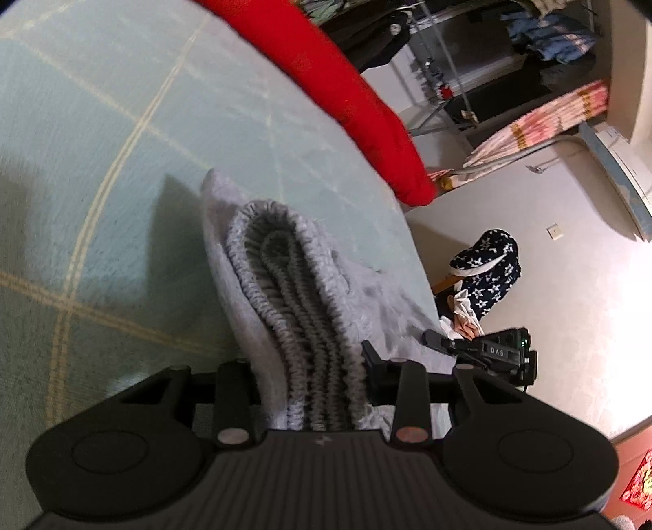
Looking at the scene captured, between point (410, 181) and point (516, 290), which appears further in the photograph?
point (516, 290)

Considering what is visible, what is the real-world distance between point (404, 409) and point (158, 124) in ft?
0.741

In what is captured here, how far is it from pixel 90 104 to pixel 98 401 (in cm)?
17.0

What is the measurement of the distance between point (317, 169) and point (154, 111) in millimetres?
271

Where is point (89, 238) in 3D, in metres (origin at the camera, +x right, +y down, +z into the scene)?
(-0.110, -0.017, 0.110)

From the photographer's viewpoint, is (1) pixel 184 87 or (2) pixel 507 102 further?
(2) pixel 507 102

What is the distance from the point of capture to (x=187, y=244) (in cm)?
16.6

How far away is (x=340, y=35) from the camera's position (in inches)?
47.60

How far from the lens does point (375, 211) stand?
62.1 cm

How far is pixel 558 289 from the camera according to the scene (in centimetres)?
136.2

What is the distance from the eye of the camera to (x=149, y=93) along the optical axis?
0.176 meters

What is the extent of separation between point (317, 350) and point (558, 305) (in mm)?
1825

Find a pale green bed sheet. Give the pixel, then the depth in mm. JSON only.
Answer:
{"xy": [102, 143], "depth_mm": 129}

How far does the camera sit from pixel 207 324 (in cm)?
15.7

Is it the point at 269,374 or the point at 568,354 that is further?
the point at 568,354

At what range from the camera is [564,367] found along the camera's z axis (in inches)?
47.66

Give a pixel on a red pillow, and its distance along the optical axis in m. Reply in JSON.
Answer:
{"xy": [346, 94], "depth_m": 0.636}

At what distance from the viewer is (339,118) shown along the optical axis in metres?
0.689

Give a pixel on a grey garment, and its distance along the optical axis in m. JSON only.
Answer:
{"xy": [285, 265], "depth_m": 0.125}

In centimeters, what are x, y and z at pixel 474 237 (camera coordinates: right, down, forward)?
(98.5, -24.7, 178.8)
